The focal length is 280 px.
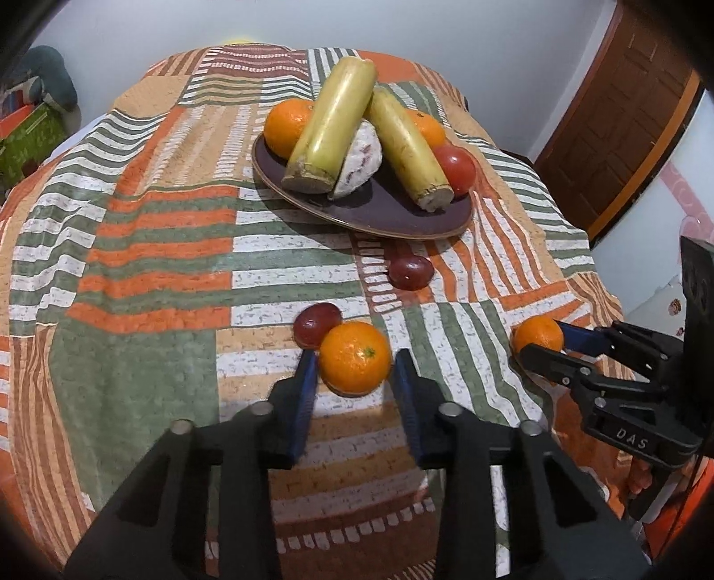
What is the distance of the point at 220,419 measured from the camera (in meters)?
0.103

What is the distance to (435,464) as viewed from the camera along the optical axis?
6.4 cm

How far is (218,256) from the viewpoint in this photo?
0.493ft

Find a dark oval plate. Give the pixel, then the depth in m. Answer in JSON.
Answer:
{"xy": [392, 214], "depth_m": 0.198}

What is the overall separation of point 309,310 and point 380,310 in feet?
0.141

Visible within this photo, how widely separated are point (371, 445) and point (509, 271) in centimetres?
18.5

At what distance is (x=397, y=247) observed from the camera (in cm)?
18.5

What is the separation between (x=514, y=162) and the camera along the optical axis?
1.096 feet

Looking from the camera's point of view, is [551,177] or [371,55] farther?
[551,177]

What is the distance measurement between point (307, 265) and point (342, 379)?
3.01 inches

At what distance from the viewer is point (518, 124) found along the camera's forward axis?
57.79 inches

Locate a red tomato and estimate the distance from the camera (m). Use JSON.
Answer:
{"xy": [456, 167], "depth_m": 0.204}

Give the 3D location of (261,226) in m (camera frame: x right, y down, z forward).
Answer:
(-0.063, -0.040, 0.168)

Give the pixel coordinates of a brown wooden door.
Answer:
[624,125]

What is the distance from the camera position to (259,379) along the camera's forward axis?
0.390ft

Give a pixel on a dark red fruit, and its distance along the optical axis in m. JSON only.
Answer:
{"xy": [315, 324], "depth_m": 0.129}

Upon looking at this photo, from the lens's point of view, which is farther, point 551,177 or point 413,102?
point 551,177

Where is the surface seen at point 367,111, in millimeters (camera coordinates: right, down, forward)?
(8, -140, 186)

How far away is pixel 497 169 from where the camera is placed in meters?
0.307

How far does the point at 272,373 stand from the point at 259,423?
5.5cm

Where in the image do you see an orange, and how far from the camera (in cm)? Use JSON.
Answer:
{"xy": [354, 359], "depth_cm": 11.2}

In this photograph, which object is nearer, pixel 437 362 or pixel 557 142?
pixel 437 362
